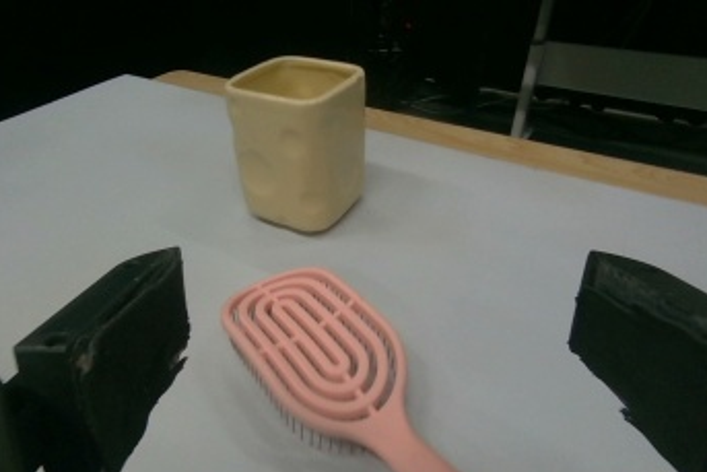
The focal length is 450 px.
open gripper how much for the cup? Answer in a sentence. I'd put it at 9.8 cm.
Tell which is farther away: the cup or the hairbrush. Tell me briefly. the cup
